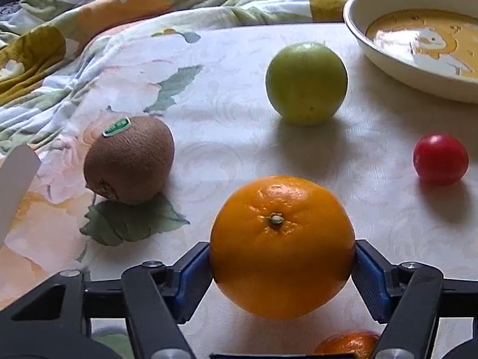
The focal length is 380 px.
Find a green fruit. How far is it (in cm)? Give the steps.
Position in the image: (306, 77)
Edges: (306, 42), (306, 125)
Apparent size = 125 - 42 = 83 px
True size ~ 5.3 cm
Depth = focal length * true size / apparent size = 380 * 5.3 / 83 = 24.3 cm
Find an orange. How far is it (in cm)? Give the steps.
Position in the image: (283, 238)
Edges: (210, 242), (354, 253)
Apparent size = sqrt((354 - 210)**2 + (253 - 242)**2) = 144 px
True size ~ 5.1 cm
Depth = focal length * true size / apparent size = 380 * 5.1 / 144 = 13.5 cm
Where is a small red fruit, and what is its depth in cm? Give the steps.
Position in the image: (439, 158)
Edges: (440, 134), (440, 185)
Apparent size = 185 - 134 = 51 px
True size ~ 2.8 cm
Depth = focal length * true size / apparent size = 380 * 2.8 / 51 = 20.9 cm
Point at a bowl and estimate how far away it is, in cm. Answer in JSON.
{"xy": [461, 45], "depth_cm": 30.7}
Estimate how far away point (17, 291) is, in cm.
17.4
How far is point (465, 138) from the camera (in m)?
0.233
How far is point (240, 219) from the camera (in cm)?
12.9
